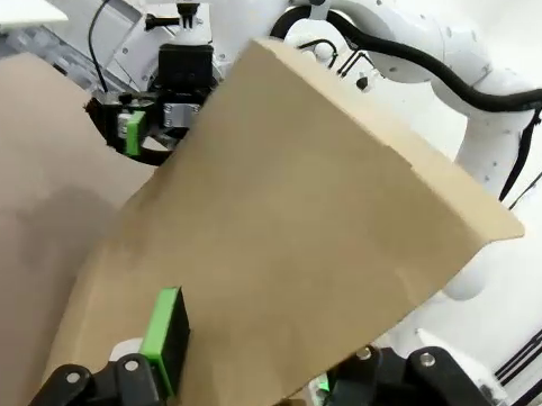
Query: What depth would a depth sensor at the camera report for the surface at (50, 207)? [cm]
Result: 38.4
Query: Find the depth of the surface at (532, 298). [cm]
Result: 218.3
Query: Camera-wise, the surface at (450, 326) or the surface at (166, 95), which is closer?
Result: surface at (166, 95)
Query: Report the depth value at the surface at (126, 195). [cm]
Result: 52.7
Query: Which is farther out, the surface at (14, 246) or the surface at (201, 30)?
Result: surface at (201, 30)
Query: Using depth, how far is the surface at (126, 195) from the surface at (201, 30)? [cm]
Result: 25.8
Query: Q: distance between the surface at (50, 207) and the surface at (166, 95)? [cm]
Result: 17.9
